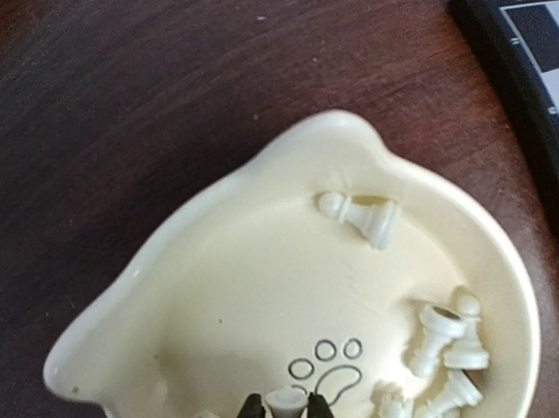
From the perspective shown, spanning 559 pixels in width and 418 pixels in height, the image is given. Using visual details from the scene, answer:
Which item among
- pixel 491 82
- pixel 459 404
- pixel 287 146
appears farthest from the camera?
pixel 491 82

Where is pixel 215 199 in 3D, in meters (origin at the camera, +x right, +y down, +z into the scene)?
(-0.015, -0.002, 0.082)

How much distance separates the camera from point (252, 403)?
0.082m

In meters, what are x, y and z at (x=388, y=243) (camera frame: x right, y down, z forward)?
(0.035, 0.011, 0.107)

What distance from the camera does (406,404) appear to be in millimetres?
98

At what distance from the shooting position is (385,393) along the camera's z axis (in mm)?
103

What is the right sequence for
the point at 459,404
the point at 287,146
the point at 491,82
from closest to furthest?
the point at 287,146 < the point at 459,404 < the point at 491,82

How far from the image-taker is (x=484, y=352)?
0.092m

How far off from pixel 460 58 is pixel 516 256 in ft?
0.296

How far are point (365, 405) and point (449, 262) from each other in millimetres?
56

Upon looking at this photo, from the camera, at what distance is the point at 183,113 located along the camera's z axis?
0.407 feet

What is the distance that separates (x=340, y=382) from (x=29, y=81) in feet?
0.604

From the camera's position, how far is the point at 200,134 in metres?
0.123

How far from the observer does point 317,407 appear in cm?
8.0

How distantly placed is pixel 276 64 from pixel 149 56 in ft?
0.173

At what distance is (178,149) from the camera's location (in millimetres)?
123

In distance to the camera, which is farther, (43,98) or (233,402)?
(43,98)

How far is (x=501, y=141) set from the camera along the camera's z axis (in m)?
0.121

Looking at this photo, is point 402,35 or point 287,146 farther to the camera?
point 402,35

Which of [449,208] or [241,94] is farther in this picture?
[241,94]

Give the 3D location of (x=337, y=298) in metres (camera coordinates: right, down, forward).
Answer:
(0.019, 0.028, 0.107)

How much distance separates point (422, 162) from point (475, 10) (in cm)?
7.0

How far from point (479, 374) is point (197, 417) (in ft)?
0.323
